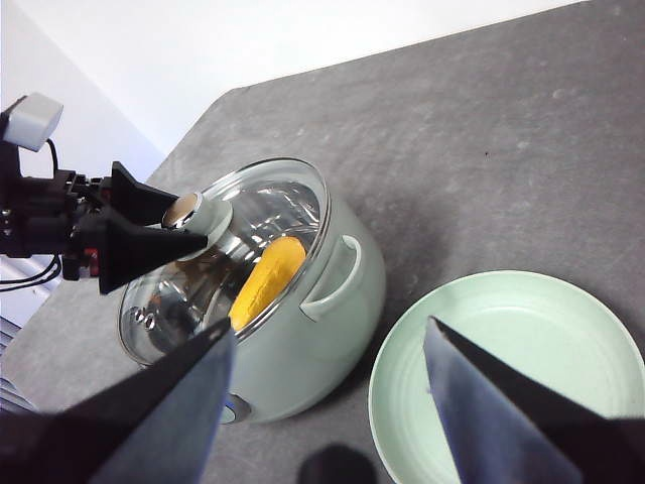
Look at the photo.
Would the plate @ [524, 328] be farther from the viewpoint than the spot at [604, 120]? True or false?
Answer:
false
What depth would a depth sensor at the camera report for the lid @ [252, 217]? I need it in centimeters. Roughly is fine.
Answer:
Close to 51 cm.
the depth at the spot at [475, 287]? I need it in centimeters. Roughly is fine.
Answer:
40 cm or so.
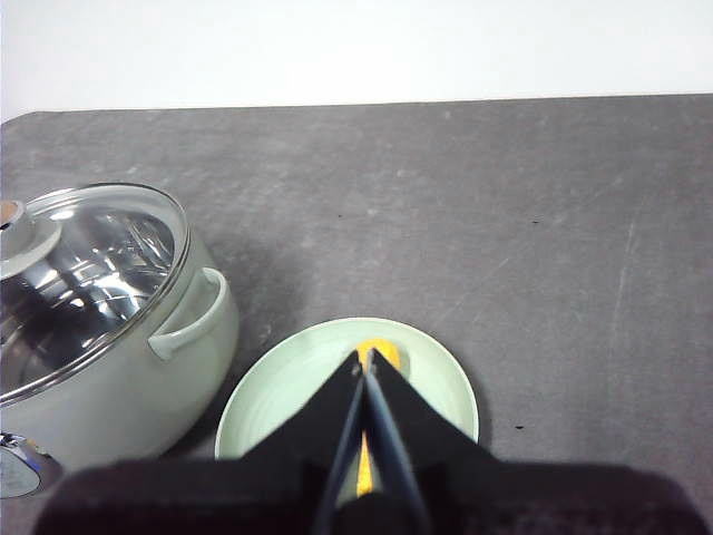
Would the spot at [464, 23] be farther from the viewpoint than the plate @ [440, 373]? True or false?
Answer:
true
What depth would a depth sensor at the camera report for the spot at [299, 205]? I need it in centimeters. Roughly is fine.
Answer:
Close to 63 cm.
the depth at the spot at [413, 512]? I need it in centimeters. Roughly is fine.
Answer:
7 cm or so.
